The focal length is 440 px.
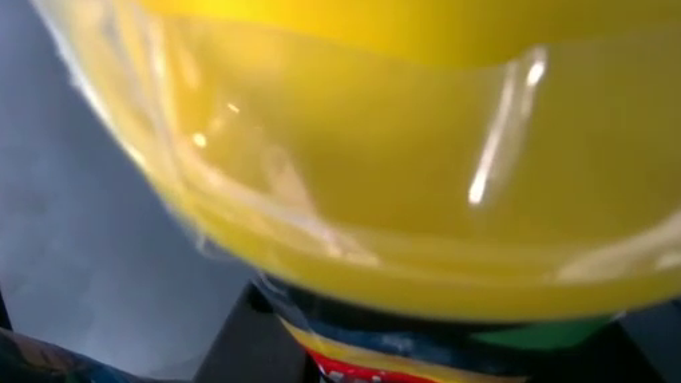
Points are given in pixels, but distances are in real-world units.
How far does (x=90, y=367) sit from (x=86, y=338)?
6.1cm

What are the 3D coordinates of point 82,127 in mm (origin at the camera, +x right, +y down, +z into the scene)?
(-170, -42, 299)

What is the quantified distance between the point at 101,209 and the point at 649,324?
0.989ft

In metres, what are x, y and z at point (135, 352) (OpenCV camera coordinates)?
(-0.098, 0.077, 0.214)

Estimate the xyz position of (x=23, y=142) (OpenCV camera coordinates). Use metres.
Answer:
(-0.204, -0.031, 0.293)

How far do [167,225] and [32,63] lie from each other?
193 millimetres

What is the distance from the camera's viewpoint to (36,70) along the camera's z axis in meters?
0.333

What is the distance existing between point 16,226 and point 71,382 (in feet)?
0.484

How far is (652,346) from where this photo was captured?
0.653 ft

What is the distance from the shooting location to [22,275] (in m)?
0.240

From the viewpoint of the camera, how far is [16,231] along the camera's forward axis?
0.838 feet

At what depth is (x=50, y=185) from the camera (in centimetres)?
27.3

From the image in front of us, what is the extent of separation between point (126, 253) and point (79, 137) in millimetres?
100

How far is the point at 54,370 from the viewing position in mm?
147

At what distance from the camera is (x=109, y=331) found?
22.0 cm

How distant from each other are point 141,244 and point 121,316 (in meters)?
0.041

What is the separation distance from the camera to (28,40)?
0.353 meters

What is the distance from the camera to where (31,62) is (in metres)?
0.338
